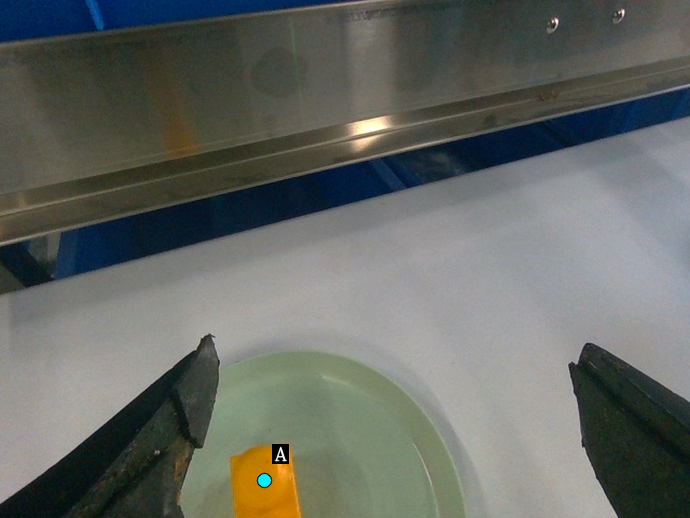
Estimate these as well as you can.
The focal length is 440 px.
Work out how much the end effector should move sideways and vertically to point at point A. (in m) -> 0.048 metres to the left and 0.108 metres down
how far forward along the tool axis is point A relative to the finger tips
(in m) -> around 0.042 metres
